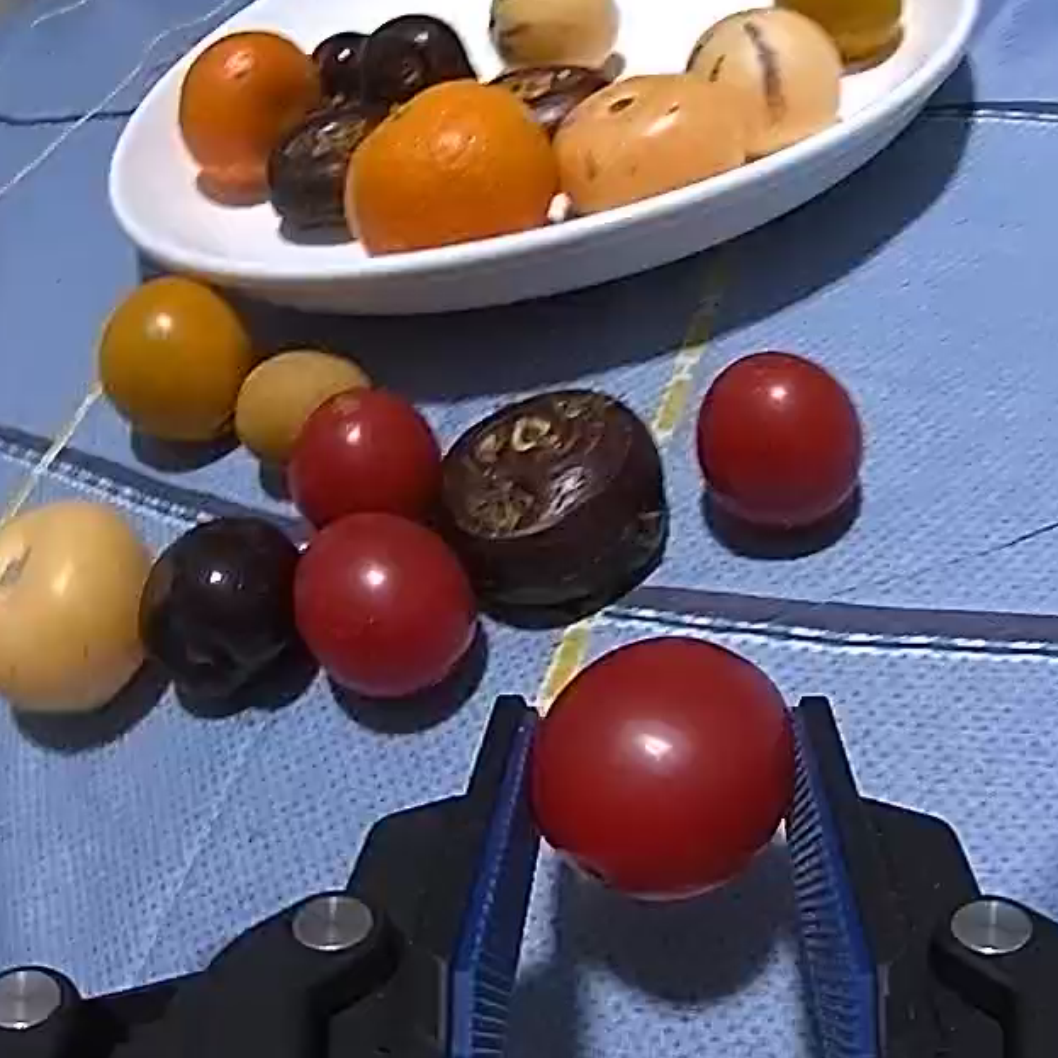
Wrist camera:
gripper aperture needed for the red tomato? Roughly is fine. Answer: 3 cm
How far into the scene is the red tomato, counting from the camera? Roughly is fine. Answer: 10 cm
